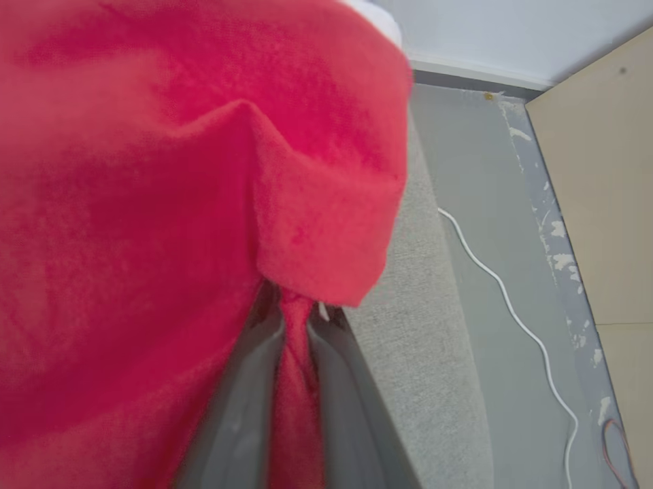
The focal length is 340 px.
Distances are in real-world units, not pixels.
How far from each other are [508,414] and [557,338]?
22.7 cm

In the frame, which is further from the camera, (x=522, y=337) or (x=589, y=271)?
(x=589, y=271)

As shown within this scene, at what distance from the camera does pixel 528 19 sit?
627 millimetres

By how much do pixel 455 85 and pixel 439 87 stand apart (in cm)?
3.5

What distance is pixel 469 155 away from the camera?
2.528ft

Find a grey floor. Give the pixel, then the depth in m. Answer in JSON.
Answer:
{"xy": [483, 157], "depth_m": 0.789}

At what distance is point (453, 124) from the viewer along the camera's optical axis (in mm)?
779

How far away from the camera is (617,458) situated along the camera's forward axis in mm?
697

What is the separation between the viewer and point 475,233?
708mm

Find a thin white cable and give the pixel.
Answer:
(505, 291)

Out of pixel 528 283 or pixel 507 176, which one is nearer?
pixel 528 283

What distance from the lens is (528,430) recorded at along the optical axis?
2.044ft

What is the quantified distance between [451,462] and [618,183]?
839 mm

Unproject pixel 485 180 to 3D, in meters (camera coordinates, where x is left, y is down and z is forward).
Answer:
(-0.354, -0.142, 0.769)

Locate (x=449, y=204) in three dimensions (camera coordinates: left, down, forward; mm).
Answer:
(-251, -82, 702)

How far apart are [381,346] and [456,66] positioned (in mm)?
736

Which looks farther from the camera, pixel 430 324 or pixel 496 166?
pixel 496 166

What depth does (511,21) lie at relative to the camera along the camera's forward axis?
625 millimetres

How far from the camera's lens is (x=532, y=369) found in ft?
2.203
